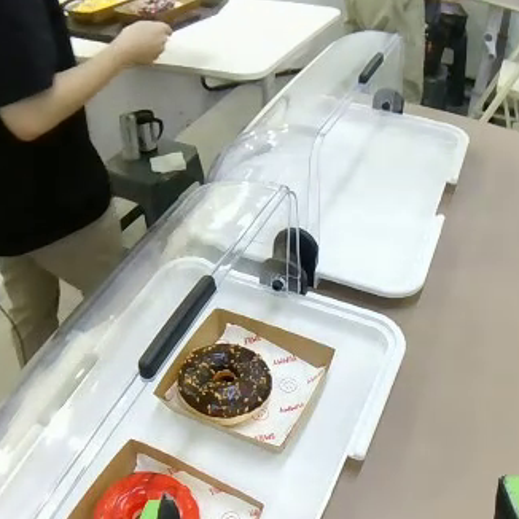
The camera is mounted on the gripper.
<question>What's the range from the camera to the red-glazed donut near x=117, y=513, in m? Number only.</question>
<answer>0.462</answer>
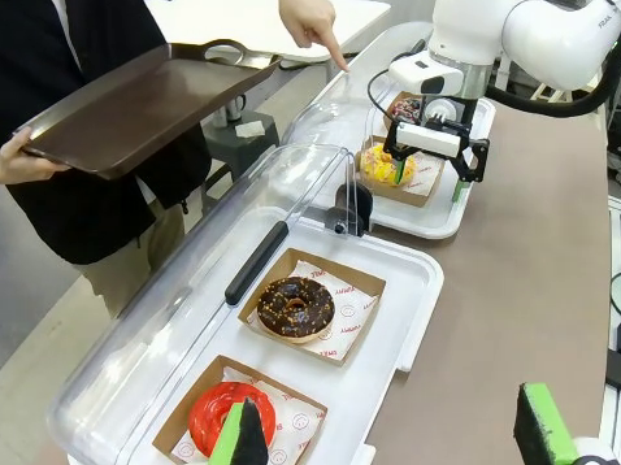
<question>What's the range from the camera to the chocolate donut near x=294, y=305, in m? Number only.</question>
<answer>0.564</answer>
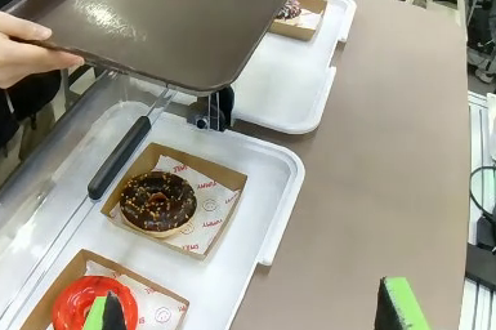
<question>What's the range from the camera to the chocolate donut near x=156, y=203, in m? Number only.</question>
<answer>0.560</answer>
